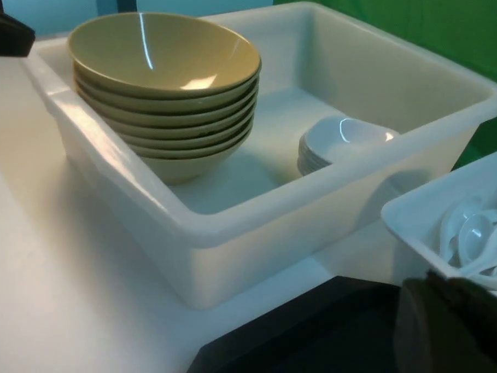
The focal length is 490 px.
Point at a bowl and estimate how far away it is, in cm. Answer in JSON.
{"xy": [161, 56], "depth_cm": 67.8}
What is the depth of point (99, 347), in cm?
46.4
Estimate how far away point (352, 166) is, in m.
0.486
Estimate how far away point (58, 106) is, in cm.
52.6
